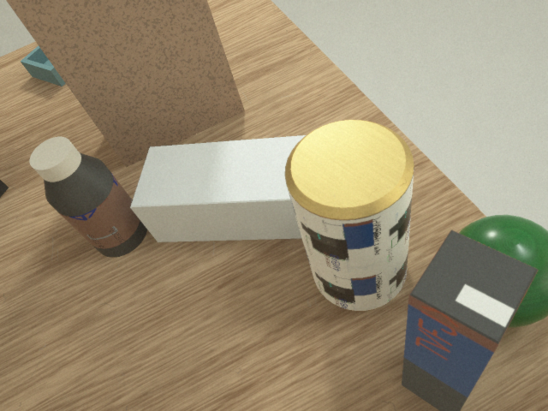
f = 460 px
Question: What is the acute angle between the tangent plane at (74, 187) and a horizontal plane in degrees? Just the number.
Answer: 62

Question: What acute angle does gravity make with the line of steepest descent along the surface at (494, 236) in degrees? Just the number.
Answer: 69

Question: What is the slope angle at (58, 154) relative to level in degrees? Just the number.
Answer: 0

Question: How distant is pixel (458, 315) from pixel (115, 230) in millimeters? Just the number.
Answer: 271

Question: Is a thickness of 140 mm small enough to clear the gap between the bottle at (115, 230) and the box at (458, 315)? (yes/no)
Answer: Yes.

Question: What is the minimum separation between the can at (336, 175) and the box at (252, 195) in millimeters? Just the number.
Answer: 7

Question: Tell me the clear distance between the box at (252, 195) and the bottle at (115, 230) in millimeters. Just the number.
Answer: 13

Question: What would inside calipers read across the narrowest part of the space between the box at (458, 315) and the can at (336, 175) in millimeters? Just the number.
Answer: 33

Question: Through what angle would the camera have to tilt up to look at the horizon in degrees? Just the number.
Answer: 53

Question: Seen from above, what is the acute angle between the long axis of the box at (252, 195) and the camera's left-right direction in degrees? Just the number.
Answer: 5

